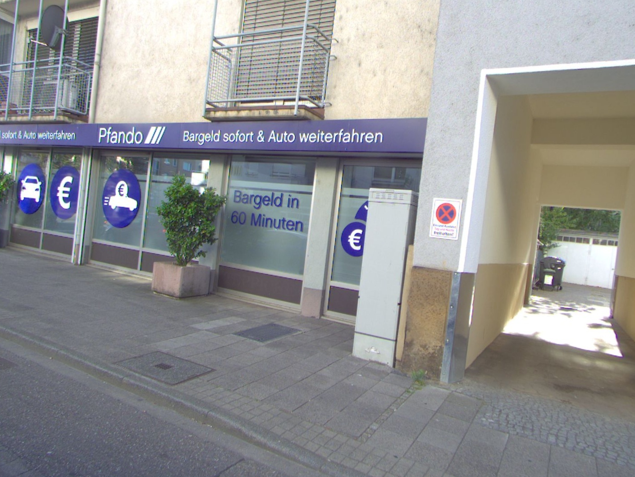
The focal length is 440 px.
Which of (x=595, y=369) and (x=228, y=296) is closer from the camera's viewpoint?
(x=595, y=369)

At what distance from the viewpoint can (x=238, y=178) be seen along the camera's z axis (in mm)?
8263

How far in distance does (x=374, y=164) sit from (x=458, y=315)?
113 inches

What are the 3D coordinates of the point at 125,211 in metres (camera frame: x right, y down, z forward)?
(-3.99, -0.54, 9.35)

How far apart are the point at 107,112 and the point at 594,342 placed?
10.6 m

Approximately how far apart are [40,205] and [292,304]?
7.49 m

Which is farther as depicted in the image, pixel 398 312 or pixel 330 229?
pixel 330 229

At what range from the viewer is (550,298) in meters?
16.5

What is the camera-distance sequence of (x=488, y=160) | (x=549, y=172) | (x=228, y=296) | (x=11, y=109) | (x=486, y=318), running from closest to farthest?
(x=488, y=160), (x=486, y=318), (x=228, y=296), (x=11, y=109), (x=549, y=172)

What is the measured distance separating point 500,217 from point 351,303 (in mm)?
2456

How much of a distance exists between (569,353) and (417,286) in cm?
379

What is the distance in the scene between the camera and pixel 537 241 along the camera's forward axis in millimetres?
13616

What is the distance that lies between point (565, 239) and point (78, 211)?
3219 centimetres

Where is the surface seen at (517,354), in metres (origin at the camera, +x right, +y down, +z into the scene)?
(2.89, 1.61, 6.33)

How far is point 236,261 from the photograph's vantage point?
8099 mm

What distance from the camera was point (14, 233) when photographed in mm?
11304

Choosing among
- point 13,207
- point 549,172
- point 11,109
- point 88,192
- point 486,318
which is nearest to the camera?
point 486,318

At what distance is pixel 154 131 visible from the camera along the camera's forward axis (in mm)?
8172

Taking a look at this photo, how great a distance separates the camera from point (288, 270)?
732 centimetres

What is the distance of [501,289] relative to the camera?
7161mm

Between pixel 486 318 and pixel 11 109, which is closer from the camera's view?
pixel 486 318

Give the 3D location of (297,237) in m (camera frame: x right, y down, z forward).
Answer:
(-0.32, -0.02, 7.24)

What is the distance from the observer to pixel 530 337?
7760 millimetres
